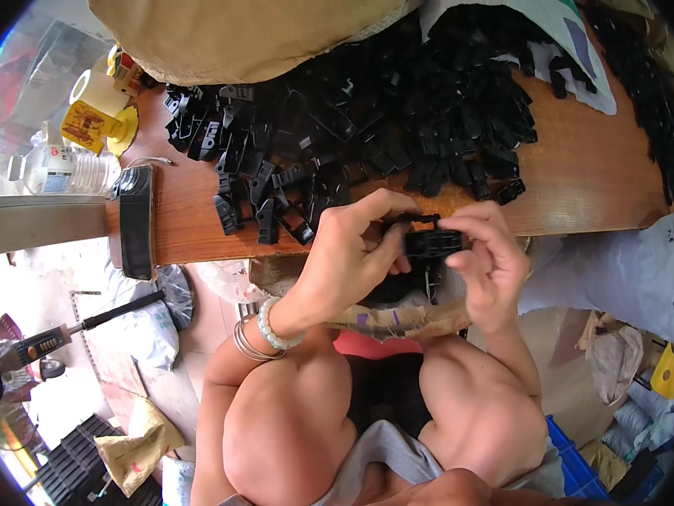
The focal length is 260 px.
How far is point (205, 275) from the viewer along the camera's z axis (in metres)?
0.618

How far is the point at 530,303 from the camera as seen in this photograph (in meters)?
0.723

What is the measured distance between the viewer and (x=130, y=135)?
10.97 inches

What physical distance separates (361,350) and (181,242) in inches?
14.97

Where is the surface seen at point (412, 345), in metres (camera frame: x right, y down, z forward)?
(0.163, 0.201, 0.520)

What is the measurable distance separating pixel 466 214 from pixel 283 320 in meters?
0.171

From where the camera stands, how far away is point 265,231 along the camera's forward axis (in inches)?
10.46

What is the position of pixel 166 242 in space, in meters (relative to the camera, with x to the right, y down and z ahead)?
(-0.233, -0.014, 0.299)

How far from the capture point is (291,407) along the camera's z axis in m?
0.177

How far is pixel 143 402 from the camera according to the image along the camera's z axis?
3.425 feet

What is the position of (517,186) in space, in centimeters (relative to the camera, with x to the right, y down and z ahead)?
(20.6, -7.6, 23.6)

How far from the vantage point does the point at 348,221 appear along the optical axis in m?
0.176

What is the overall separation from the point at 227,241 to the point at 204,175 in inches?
3.55

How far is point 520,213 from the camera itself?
0.820ft

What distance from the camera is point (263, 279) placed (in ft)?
1.086

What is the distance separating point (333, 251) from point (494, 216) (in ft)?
0.413
